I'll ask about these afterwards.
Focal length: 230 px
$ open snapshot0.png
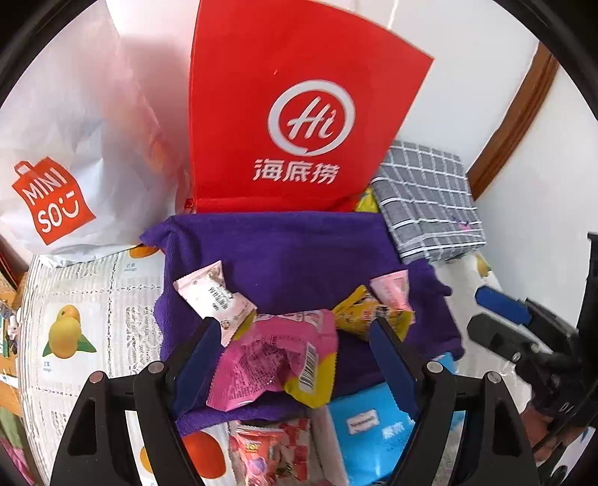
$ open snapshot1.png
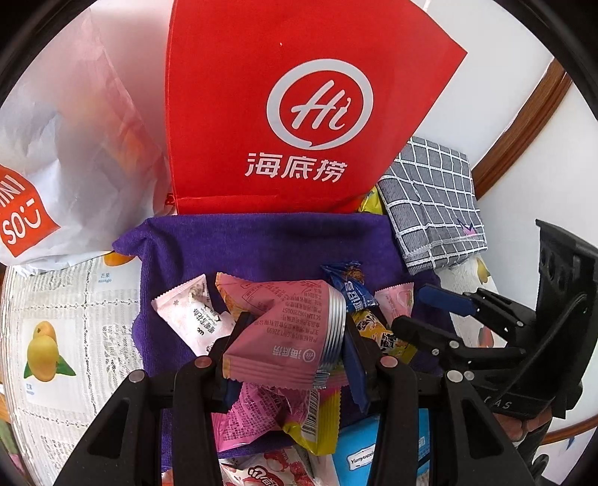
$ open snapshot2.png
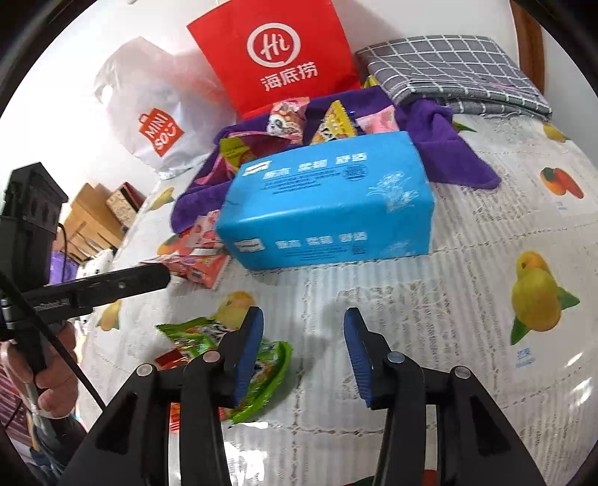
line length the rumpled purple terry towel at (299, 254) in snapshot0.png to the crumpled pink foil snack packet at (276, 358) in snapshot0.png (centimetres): 16
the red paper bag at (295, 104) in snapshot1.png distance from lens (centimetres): 14
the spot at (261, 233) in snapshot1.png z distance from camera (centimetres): 24
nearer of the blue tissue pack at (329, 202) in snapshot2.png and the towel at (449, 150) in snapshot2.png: blue tissue pack
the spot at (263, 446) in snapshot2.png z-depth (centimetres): 11
